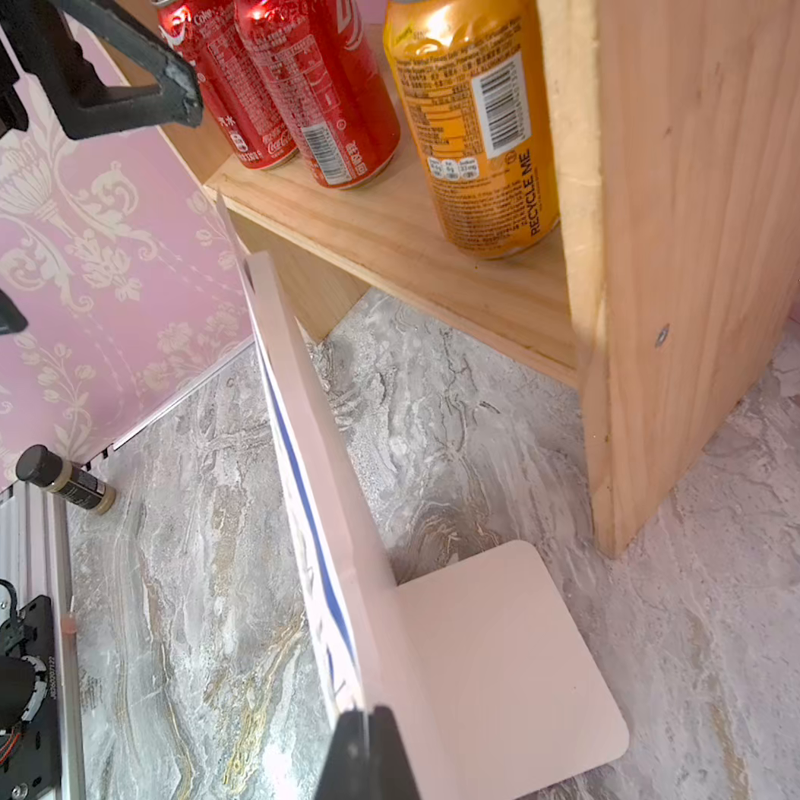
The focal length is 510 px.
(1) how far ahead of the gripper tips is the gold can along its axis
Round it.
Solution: About 16 centimetres.
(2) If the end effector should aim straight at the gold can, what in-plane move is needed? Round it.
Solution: 3 centimetres right and 13 centimetres up to line up with the gold can.
